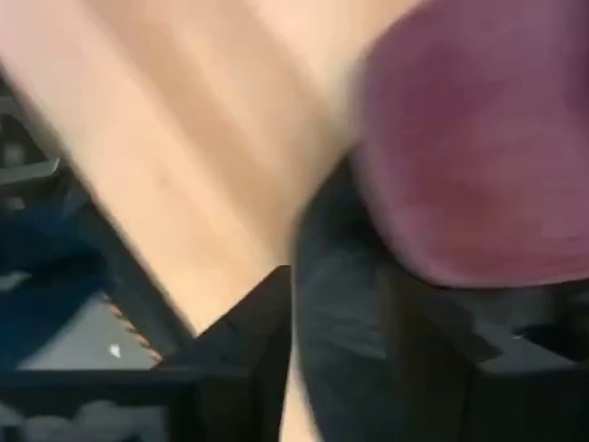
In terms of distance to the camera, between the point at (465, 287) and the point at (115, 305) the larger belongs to the point at (115, 305).
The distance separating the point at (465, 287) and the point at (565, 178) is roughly 66 mm.
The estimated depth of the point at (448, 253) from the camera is 187 mm.
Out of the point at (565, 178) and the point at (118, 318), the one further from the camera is the point at (118, 318).
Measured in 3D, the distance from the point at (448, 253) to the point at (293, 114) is 99 mm.
